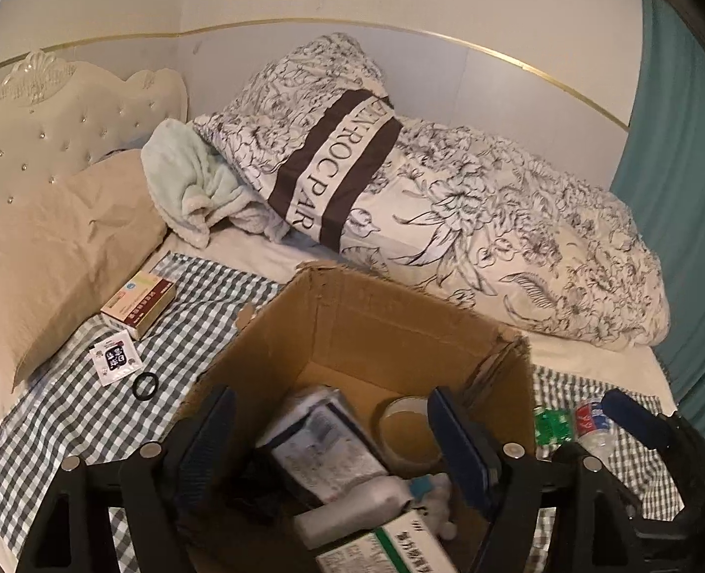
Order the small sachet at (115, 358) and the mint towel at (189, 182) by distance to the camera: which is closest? Closer: the small sachet
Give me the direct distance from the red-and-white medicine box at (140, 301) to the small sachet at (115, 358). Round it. Looks like 4 inches.
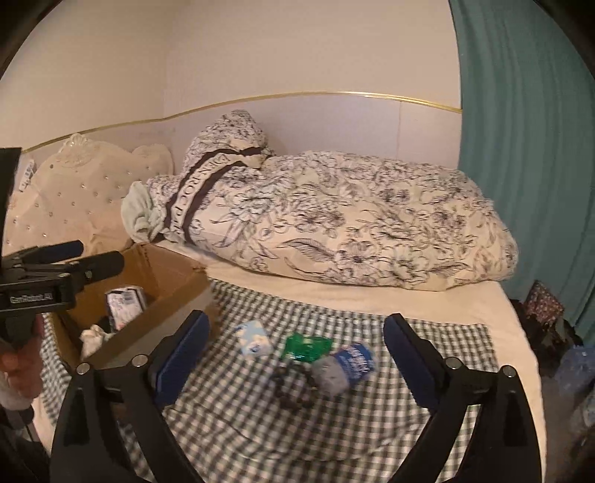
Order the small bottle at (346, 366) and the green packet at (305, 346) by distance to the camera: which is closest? Closer: the small bottle
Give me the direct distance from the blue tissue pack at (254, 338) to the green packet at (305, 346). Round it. Looks like 4 inches.
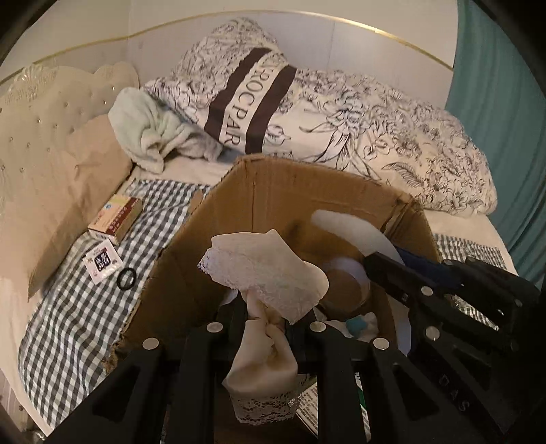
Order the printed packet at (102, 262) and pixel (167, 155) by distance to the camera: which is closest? Closer: the printed packet at (102, 262)
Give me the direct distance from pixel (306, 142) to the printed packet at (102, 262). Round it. Looks like 17 inches.
